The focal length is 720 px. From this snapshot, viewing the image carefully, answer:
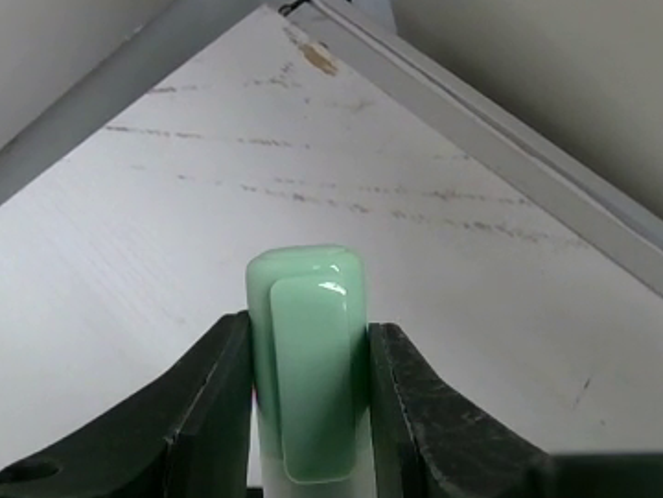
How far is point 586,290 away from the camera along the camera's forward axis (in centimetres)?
36.7

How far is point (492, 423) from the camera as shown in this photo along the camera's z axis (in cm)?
9.0

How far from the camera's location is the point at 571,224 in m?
0.39

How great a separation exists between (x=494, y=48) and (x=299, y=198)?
0.531ft

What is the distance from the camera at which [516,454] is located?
0.258 feet

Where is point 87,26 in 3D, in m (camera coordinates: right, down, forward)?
(-0.163, -0.148, 0.482)

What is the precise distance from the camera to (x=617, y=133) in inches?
15.97

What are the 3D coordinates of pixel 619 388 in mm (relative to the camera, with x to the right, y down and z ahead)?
(139, 67, 344)

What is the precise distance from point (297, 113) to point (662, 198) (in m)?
0.22

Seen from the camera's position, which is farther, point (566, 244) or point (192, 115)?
point (192, 115)

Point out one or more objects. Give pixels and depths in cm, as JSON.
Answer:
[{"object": "pale green marker", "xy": [315, 412], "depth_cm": 14.1}]

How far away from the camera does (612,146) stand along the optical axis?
16.39 inches

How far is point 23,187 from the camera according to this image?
41.2cm

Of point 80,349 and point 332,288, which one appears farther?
point 80,349

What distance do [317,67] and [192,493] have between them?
381 mm

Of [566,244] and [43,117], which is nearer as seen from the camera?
[566,244]

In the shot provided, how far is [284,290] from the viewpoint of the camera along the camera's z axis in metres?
0.14

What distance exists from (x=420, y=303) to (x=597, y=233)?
0.11 meters
